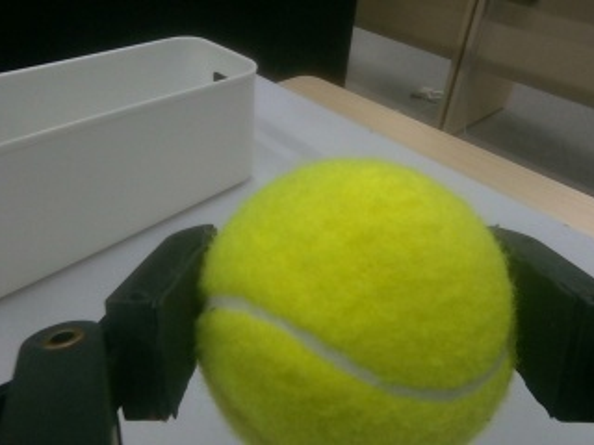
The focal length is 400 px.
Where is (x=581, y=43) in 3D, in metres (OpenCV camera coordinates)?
(0.911, -0.573, 1.246)

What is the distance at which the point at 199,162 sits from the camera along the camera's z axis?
290 millimetres

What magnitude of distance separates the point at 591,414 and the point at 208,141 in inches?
10.32

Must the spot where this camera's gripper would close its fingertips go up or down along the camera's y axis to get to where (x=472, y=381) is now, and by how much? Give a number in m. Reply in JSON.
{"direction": "down", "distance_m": 0.021}

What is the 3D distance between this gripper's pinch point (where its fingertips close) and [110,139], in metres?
0.182

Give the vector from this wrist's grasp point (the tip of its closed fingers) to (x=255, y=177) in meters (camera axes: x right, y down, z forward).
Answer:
(-0.048, -0.045, 0.236)

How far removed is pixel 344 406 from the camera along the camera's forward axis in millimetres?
64

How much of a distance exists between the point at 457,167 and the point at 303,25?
1.045 m

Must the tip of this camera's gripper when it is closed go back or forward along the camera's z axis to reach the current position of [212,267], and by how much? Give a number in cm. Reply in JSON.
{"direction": "back", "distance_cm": 3.2}

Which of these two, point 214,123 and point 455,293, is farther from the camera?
point 214,123

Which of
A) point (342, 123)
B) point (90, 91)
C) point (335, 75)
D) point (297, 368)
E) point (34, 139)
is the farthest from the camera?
point (335, 75)

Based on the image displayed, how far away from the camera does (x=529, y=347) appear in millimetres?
78

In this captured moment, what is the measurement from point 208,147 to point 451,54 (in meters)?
1.559

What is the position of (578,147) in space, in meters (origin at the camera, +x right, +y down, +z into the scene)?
(1.280, -0.342, 1.776)

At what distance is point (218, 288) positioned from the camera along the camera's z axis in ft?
0.255

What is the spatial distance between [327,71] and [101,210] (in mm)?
1254

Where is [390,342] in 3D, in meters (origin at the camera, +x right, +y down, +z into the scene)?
(0.015, 0.019, 0.064)

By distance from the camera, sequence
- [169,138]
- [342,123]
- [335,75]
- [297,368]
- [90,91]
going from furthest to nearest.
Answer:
[335,75], [342,123], [90,91], [169,138], [297,368]

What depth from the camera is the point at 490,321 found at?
0.070 m

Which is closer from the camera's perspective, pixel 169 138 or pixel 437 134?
pixel 169 138

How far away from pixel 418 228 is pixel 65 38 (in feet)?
3.919

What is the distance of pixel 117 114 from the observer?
231mm

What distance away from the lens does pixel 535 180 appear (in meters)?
0.399

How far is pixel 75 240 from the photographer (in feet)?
0.837

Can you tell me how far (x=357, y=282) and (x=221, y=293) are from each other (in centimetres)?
2.7

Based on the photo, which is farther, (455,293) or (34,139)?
(34,139)

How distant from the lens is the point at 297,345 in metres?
0.066
